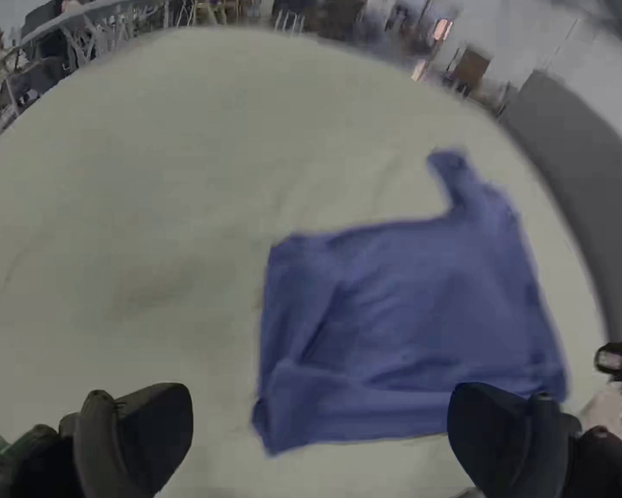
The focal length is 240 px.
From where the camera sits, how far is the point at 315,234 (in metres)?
0.297

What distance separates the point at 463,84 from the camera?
12.300ft

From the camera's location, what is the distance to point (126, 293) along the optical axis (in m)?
0.189

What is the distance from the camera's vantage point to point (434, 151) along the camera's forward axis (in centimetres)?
57.4

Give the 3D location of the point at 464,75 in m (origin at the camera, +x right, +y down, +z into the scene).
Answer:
(3.153, -3.720, 3.624)

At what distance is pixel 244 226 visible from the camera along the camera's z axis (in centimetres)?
27.0

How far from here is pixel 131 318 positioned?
0.594 ft

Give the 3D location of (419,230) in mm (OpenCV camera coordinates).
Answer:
(174, -31, 367)

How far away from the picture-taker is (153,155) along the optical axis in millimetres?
287

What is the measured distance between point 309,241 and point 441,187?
0.369 m

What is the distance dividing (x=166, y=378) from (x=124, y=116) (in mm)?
443

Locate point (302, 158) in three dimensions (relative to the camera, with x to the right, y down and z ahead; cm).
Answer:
(-1.4, -14.1, 36.6)

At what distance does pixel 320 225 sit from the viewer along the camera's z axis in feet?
1.005

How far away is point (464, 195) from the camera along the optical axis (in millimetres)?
492

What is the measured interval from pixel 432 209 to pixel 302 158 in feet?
0.826
